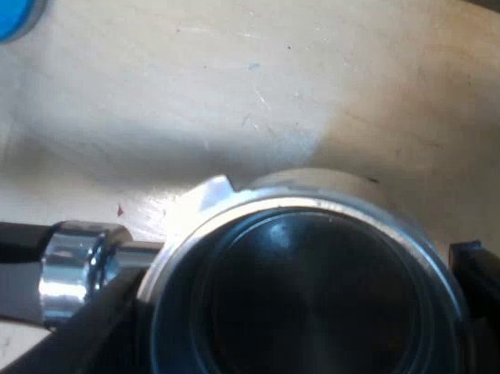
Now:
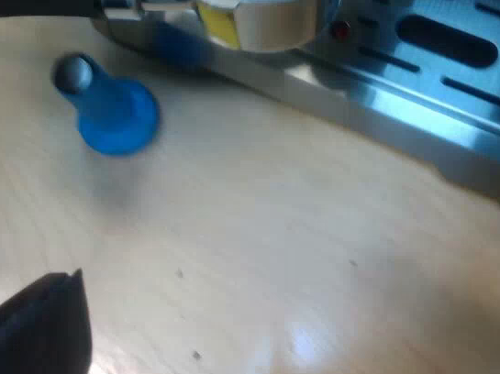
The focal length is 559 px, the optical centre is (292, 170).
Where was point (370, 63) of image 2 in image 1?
out of view
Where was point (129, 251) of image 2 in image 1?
[48, 186]
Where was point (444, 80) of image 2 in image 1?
out of view
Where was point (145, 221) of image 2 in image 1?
[60, 140]
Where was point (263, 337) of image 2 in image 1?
hidden
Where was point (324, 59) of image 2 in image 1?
out of view
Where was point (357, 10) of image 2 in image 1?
out of view
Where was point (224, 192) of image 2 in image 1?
[168, 87]
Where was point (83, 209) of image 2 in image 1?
out of view
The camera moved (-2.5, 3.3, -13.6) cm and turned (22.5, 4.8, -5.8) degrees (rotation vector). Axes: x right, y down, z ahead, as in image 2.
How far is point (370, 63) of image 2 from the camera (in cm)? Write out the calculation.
Same point in image 1: out of view, so can't triangulate
Depth by eye ≈ 29.8 cm
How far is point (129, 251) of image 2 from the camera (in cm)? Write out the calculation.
Same point in image 1: (48, 186)
Lens distortion: small
With the camera's turn undone = (48, 186) rotated by (-22.5, -4.8, 5.8) degrees = (-48, 394)
Parallax in x = -48 - 129 = -177 px
Pixels from centre = -48 - 292 = -340 px
Depth = (focal length * move right - pixels from centre * move ahead) / parallax = (559 * (-2.5) - (-340) * (-13.6)) / (-177) = (-1397.5 - 4624) / (-177) = -6021.5 / (-177) = 34.0 cm
